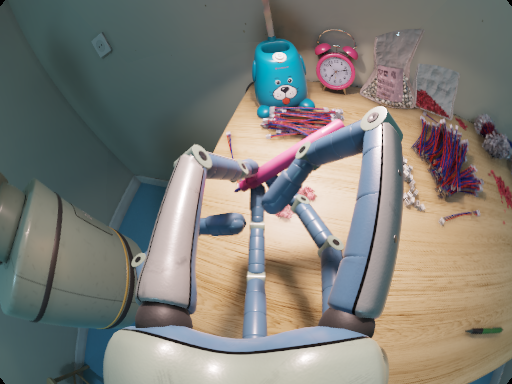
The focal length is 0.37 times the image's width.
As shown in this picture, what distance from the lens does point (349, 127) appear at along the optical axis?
0.237ft

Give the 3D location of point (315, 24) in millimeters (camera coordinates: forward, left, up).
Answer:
(273, -123, 347)

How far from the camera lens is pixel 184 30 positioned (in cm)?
33.5

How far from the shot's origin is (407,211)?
210 mm

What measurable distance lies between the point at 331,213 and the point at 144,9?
0.64 meters

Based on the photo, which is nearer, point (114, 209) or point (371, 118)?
point (371, 118)

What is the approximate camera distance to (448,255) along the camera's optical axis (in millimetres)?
161

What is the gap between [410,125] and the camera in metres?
0.29

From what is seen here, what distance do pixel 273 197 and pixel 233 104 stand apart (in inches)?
20.26

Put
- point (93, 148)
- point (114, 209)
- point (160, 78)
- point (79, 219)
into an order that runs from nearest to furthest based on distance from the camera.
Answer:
1. point (79, 219)
2. point (160, 78)
3. point (93, 148)
4. point (114, 209)

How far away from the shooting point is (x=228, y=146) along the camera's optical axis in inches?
12.88

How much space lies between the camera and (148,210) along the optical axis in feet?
4.05

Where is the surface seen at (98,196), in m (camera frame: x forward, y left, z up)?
(1.014, 1.102, -0.031)

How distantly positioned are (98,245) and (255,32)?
570 mm

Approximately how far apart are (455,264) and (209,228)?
330 mm

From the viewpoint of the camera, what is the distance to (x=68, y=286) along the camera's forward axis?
18.1cm

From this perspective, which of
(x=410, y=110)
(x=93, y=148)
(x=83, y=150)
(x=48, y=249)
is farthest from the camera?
(x=93, y=148)

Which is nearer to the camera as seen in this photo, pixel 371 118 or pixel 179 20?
pixel 371 118

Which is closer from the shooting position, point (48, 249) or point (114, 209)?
point (48, 249)

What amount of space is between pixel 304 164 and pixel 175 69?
0.56 m

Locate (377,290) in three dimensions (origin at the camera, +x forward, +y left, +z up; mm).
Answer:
(33, -27, -22)

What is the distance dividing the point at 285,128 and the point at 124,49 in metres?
0.59

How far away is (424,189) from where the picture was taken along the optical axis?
0.22 meters
